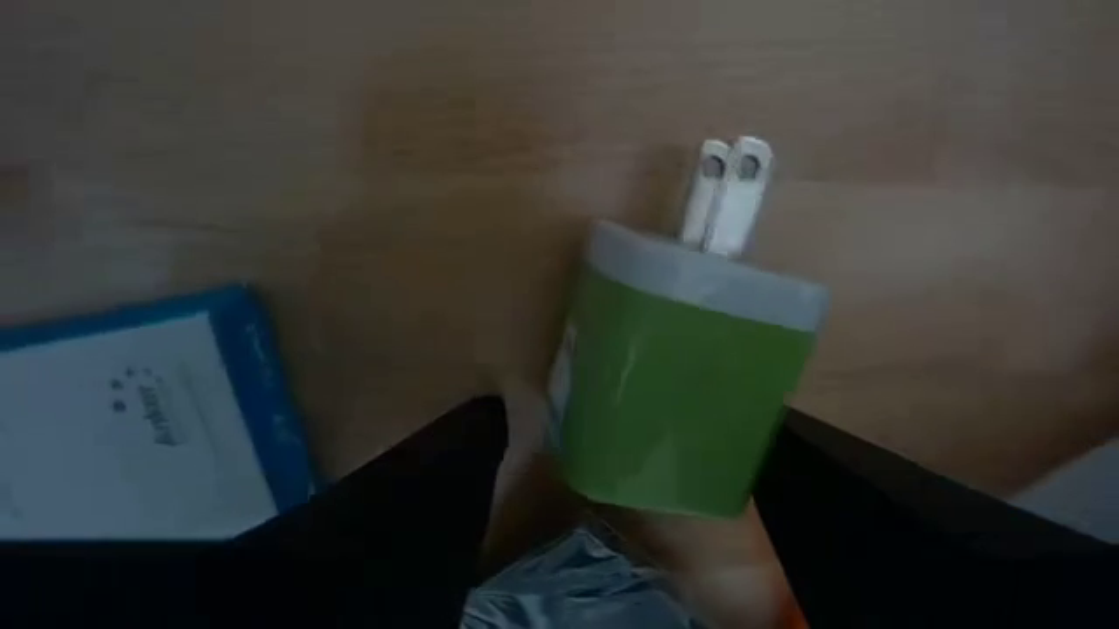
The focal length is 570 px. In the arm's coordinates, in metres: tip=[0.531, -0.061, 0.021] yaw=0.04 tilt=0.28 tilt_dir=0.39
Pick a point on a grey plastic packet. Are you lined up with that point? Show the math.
Grey plastic packet: pixel (572, 586)
Going straight down, the gripper lands at: (616, 419)
Error right in the image ≈ -0.008 m
Error up in the image ≈ -0.040 m
Image right, in the arm's axes = (cos(yaw), sin(yaw)) = (cos(0.04), sin(0.04)) = (0.999, 0.040)
Image up, in the arm's axes = (-sin(yaw), cos(yaw)) = (-0.040, 0.999)
Move = error right * image right + error up * image up = -0.008 * (0.999, 0.040) + (-0.040) * (-0.040, 0.999) = (-0.006, -0.040) m
Goal = tip + move = (0.531, -0.061) + (-0.006, -0.040) = (0.525, -0.101) m
Distance to move = sqrt((-0.006)^2 + (-0.040)^2) = 0.040 m
Lined up (within 0.02 m)? 0.040 >= 0.02, so no
